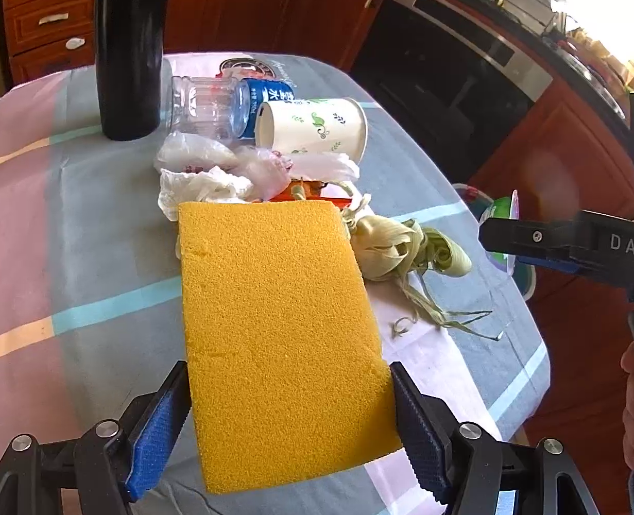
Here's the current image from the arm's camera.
What is the true 3D distance from point (x=168, y=419) to point (x=396, y=463) (centimeters)? No need to be exact. Digits only.
17
What is the true 3D distance from point (x=103, y=118) to point (x=333, y=138) (centimeters)? No need to be exact. Digits only.
22
What is the true 3D distance from point (x=322, y=291) to point (x=189, y=362) (centimeters)? No need to be exact. Digits only.
5
Would you say point (x=333, y=138) is behind point (x=189, y=362), depth-wise, from the camera's view? Write 1 for yes and 0 for no.
1
Does point (x=396, y=463) or point (x=103, y=118) sit farther from the camera?
point (x=103, y=118)
Estimate the distance from the camera to point (x=322, y=291). Measure in centimeters. No need to be exact. Digits only.
12
Distance of point (x=203, y=406) from camera < 19 cm? Write 1 for yes and 0 for no.
1
i need the depth for point (x=168, y=419)
Measure in centimeters. No need to be exact. Digits only.
8
